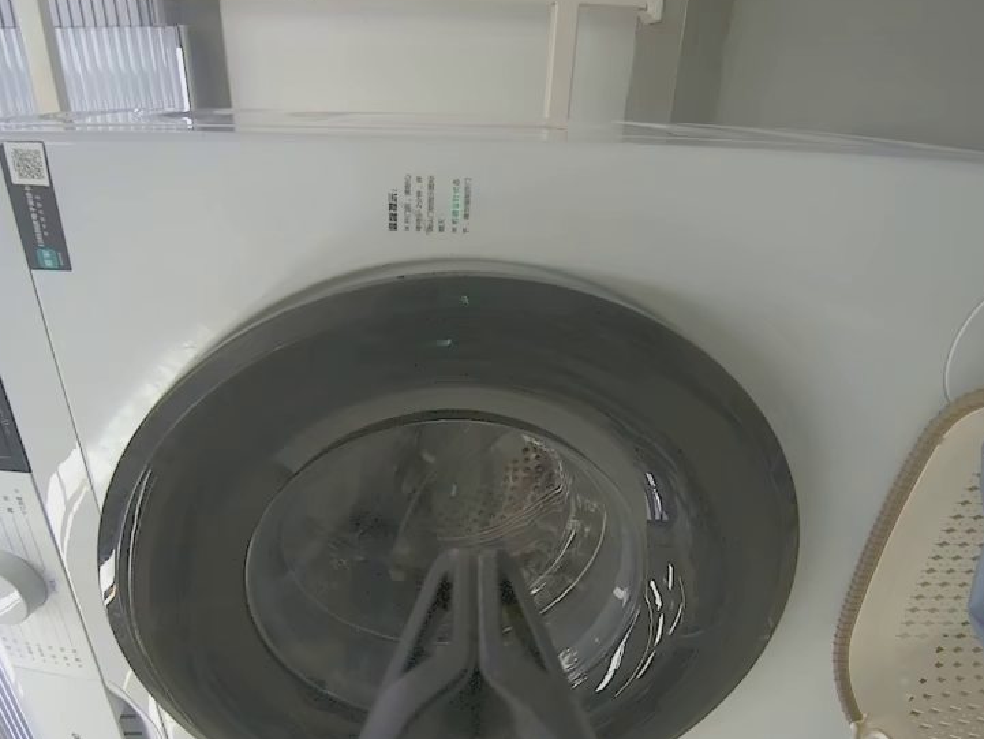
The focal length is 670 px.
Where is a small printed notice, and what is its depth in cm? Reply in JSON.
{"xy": [425, 198], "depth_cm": 35.4}
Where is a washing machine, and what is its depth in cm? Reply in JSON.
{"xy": [303, 349], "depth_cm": 33.9}
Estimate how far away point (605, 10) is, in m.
1.010
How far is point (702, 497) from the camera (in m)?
0.412
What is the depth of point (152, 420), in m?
0.354
